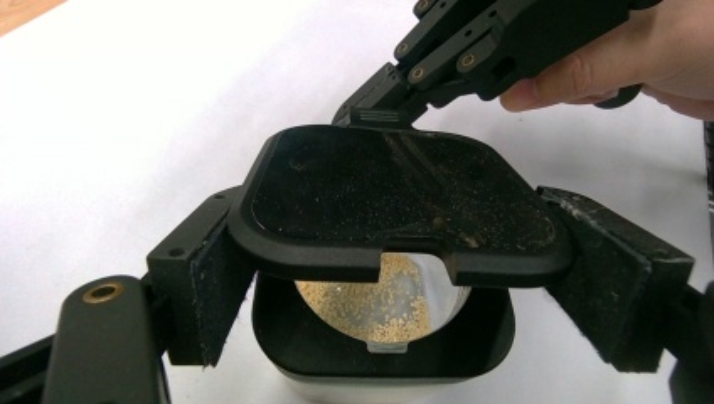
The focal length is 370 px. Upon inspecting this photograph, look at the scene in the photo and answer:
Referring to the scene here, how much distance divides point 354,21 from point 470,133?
14.9cm

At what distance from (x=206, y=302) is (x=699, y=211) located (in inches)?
11.44

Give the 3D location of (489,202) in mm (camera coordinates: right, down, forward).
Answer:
(31, 0, 85)

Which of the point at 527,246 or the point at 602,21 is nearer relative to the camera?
the point at 527,246

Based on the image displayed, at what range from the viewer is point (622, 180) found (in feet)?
0.774

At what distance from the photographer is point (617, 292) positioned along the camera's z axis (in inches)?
2.84

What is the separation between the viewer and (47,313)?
0.558 ft

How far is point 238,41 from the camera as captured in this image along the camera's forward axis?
0.290 meters

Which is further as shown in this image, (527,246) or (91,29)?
(91,29)

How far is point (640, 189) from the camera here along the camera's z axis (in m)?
0.233

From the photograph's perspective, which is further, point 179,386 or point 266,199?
point 179,386

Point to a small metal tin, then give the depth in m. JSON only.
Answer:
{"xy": [379, 364], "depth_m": 0.100}

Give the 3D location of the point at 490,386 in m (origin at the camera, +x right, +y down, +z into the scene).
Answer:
(0.063, 0.085, 0.167)

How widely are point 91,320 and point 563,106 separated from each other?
0.995 ft

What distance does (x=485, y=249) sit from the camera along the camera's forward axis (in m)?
0.073

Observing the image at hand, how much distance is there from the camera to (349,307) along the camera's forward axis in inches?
3.67

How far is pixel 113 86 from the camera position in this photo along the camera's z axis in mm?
254

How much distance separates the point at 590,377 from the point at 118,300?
0.652ft
